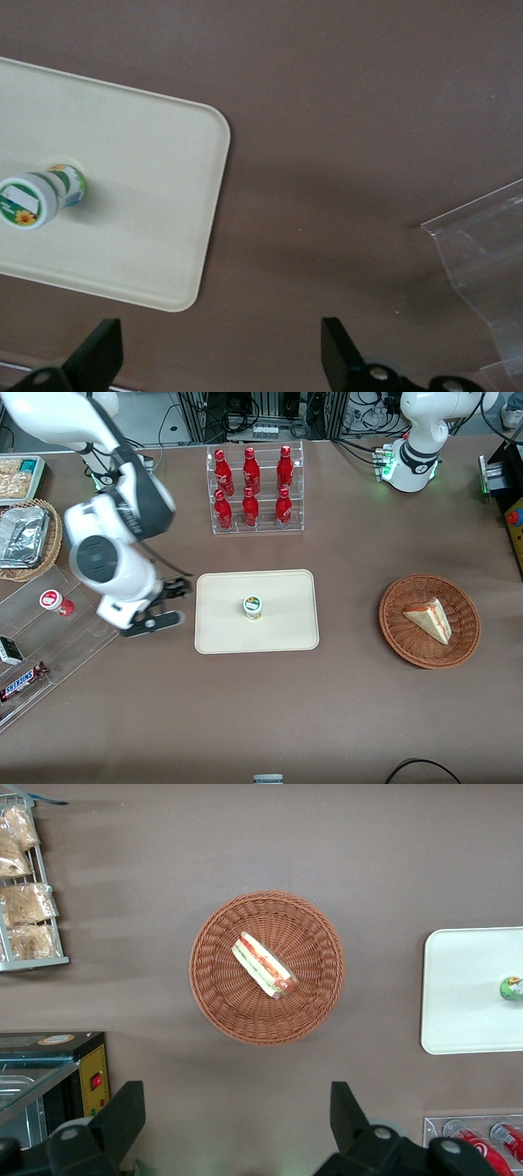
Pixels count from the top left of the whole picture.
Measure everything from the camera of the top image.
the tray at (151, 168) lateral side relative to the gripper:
Left.
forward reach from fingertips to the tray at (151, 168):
25.4 cm.
